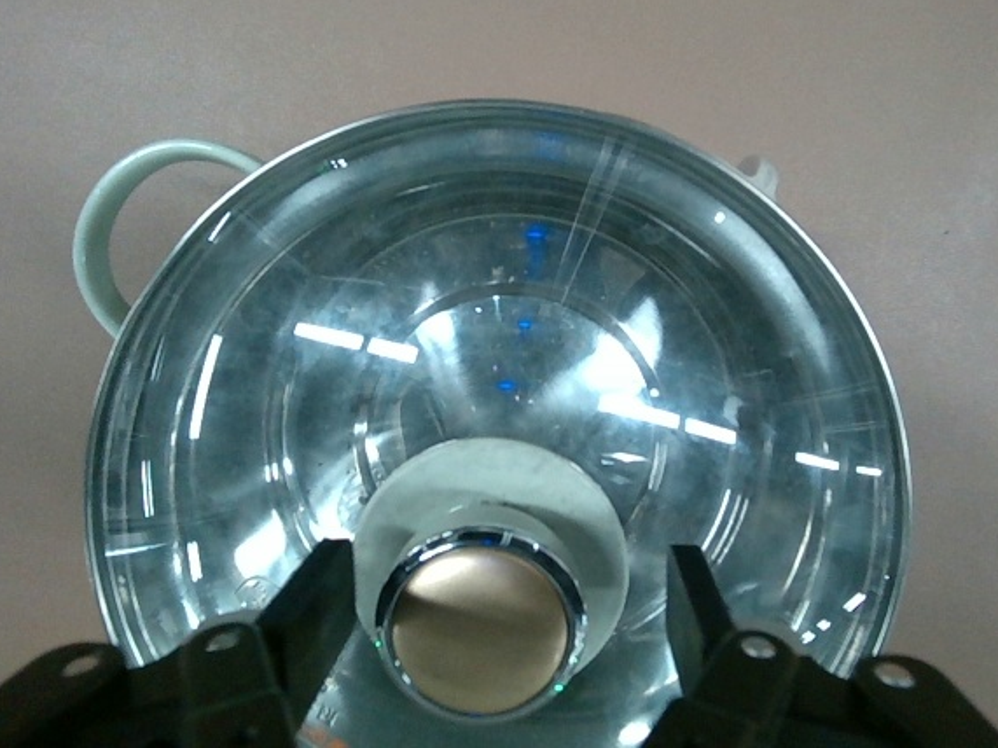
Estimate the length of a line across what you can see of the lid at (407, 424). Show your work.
Actual span ≈ 23.3 cm
Edge pixels: (95, 424), (900, 424)
Apparent span = 900 - 95 = 805 px
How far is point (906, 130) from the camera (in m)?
0.32
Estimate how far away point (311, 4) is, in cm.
31.2
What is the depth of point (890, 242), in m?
0.33
